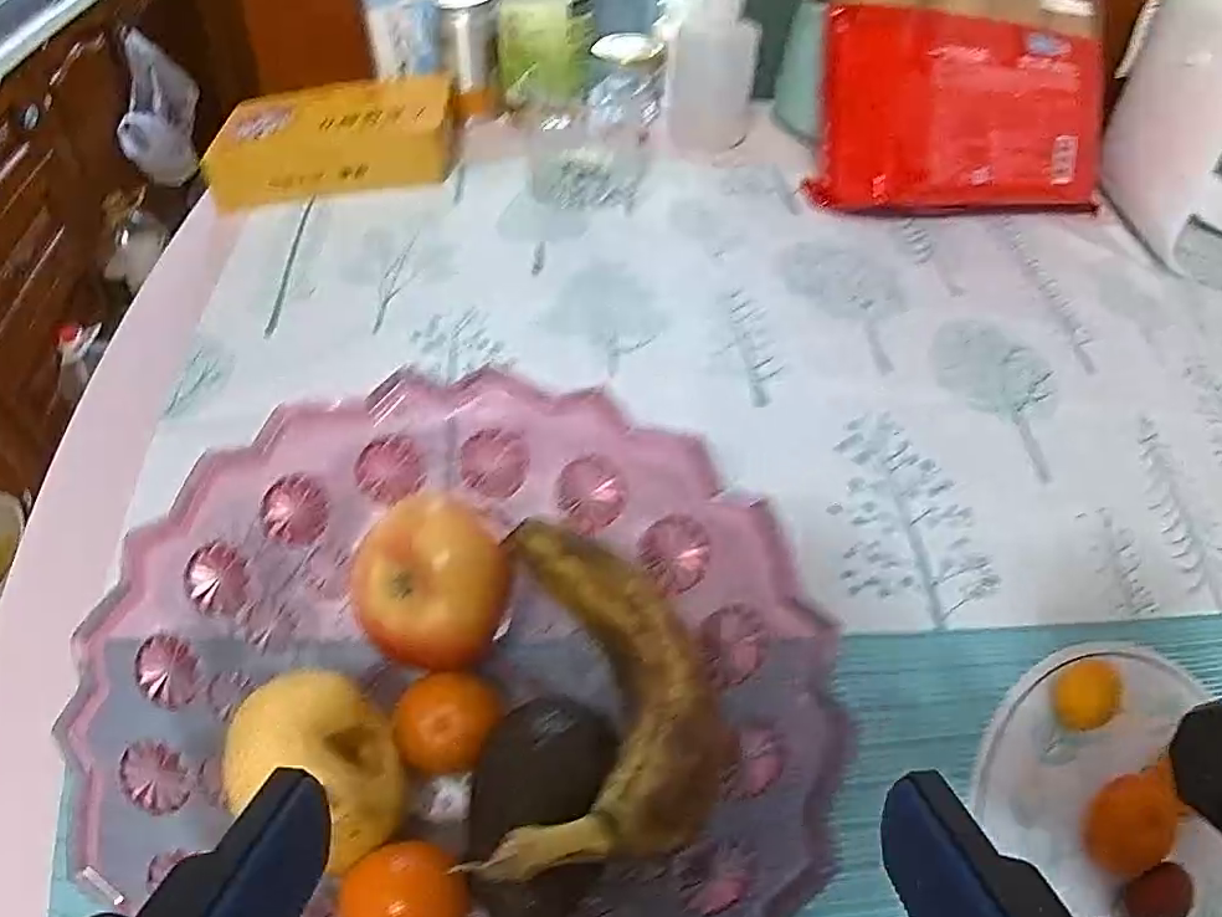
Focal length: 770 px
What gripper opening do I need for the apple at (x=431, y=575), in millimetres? 59
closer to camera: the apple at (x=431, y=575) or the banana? banana
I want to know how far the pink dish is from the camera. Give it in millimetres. 285
